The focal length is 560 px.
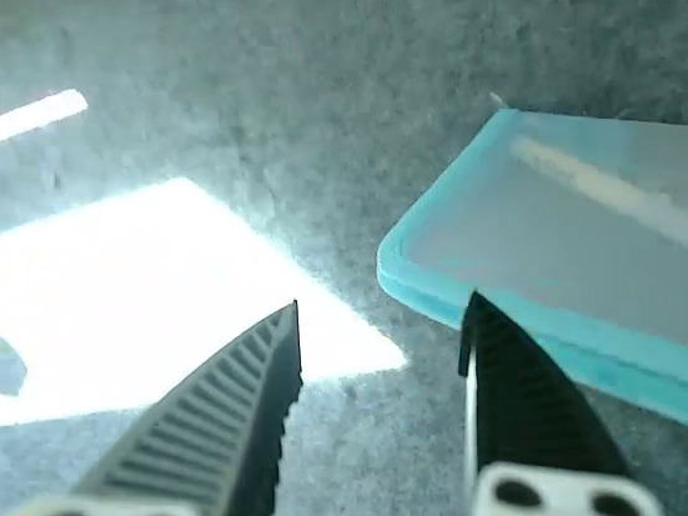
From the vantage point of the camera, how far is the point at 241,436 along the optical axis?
3.57 inches

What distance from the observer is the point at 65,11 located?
378 mm

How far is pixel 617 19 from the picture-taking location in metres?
0.269

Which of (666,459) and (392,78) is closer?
(666,459)

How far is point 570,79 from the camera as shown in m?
0.273

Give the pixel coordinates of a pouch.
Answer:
(608,248)

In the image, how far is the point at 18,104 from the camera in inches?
15.01

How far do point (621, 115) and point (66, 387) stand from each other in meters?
0.339

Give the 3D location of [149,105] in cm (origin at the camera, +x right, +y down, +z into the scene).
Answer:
(-12.0, -9.4, 35.1)

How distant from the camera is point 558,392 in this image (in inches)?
3.71

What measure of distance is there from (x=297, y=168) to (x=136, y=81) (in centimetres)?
12.7

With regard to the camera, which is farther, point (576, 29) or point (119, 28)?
point (119, 28)

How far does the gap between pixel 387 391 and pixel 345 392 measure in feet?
0.073

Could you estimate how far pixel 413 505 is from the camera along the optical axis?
0.901ft

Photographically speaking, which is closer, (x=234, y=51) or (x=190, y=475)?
(x=190, y=475)

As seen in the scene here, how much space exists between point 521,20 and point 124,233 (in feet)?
0.832

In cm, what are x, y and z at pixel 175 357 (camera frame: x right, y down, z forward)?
(-9.5, 5.6, 32.2)

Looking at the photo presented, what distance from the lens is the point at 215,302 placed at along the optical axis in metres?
0.318
